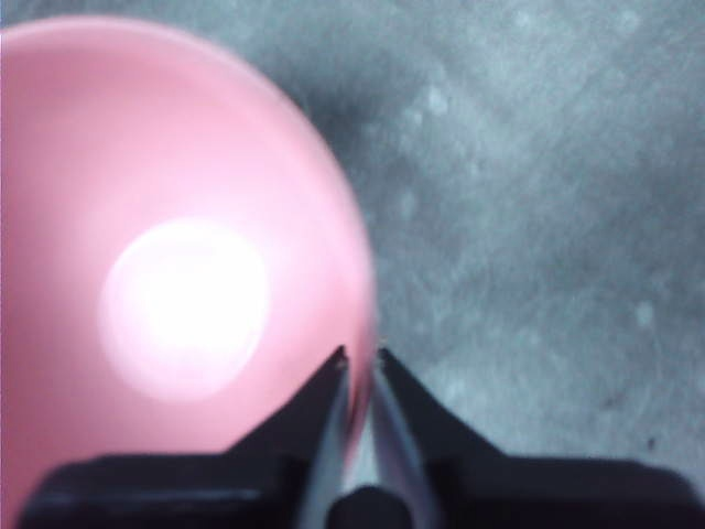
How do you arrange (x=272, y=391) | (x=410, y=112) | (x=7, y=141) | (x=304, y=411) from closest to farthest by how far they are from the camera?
(x=304, y=411)
(x=7, y=141)
(x=272, y=391)
(x=410, y=112)

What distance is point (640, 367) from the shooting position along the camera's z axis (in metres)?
0.216

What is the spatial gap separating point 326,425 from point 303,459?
1.6cm

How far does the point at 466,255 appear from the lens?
0.216 meters

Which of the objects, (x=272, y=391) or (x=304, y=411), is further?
(x=272, y=391)

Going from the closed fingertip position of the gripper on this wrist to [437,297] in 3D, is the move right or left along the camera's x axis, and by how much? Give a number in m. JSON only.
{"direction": "right", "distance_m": 0.033}

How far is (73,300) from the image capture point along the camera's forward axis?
0.177m

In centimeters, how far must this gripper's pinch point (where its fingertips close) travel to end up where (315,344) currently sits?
3.6

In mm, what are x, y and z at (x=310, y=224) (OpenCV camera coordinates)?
(-17, -13, 168)

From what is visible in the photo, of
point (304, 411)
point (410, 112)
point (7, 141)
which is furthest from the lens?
point (410, 112)

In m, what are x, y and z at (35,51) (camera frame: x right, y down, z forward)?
(-0.085, -0.055, 0.129)

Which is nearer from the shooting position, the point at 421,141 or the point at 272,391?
the point at 272,391

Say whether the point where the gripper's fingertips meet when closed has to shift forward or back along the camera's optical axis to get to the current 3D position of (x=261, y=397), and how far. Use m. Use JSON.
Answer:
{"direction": "forward", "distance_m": 0.043}

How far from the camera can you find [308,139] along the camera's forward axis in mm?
190

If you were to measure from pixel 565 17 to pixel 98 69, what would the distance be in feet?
0.609

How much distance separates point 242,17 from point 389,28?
0.063m

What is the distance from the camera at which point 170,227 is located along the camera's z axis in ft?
0.596

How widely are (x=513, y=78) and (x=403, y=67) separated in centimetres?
4.8

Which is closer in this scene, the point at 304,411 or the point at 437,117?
the point at 304,411

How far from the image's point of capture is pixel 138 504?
0.053 meters

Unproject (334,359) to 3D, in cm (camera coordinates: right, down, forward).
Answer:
(-0.6, 2.3, 11.8)

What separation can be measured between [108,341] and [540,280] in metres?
0.175

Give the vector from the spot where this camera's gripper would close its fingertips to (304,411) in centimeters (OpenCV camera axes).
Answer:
(-1.1, 0.2, -4.0)

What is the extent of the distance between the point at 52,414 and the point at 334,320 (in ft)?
0.317

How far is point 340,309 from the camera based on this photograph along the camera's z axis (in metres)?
0.159

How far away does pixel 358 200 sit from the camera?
8.51 inches

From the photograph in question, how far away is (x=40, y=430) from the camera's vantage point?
0.156 m
